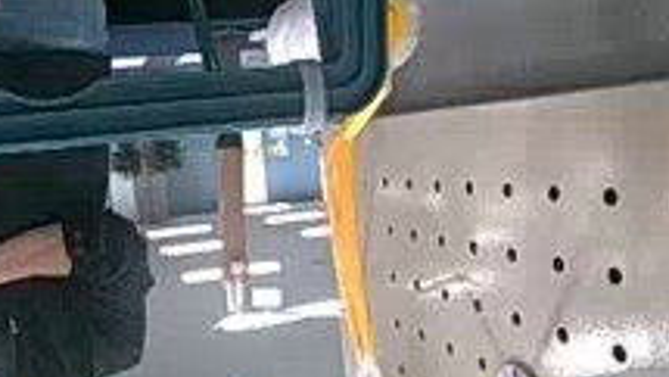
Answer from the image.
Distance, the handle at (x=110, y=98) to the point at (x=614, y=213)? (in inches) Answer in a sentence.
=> The handle at (x=110, y=98) and the point at (x=614, y=213) are 7.7 inches apart.
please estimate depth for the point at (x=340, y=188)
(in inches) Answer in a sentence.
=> The camera is separated from the point at (x=340, y=188) by 10.8 inches.
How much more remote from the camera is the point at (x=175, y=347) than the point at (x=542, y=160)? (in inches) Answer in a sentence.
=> The point at (x=175, y=347) sits deeper in the scene than the point at (x=542, y=160), by 149.9 inches.
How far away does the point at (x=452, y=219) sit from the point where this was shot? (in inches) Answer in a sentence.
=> From the lens, the point at (x=452, y=219) is about 14.0 inches away.
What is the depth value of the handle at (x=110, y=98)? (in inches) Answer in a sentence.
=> The handle at (x=110, y=98) is at a depth of 5.0 inches.
